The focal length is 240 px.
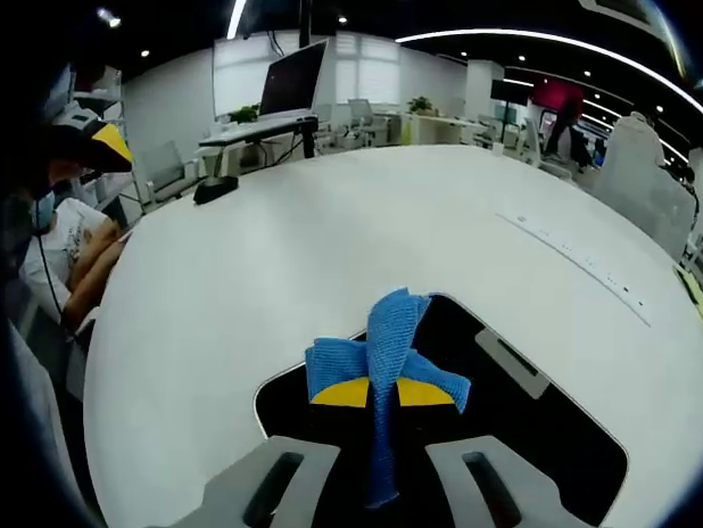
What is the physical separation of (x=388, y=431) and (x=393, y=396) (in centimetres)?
1.7

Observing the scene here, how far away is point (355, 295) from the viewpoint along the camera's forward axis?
189 millimetres

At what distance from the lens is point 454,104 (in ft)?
15.109

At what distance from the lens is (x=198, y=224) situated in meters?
0.321

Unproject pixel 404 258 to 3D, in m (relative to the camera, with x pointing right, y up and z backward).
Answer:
(0.050, 0.005, -0.224)

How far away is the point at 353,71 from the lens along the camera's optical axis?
3594 mm

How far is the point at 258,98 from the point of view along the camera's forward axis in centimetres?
339.0

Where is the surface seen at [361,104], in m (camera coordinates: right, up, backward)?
(0.106, 2.682, -3.366)

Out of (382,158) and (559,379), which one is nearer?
(559,379)

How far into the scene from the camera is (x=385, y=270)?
0.692 feet

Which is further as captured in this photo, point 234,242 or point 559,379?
point 234,242

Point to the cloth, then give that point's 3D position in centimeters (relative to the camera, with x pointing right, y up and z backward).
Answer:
(386, 356), at (1.6, -4.5, -10.9)

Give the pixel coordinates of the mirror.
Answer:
(527, 432)

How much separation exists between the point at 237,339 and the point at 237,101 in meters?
4.746

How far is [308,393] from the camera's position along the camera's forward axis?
0.119m

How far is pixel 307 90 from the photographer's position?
0.518 metres

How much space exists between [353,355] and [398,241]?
0.497 feet

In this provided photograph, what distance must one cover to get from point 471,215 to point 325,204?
20.4cm

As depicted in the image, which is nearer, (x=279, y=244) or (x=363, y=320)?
(x=363, y=320)
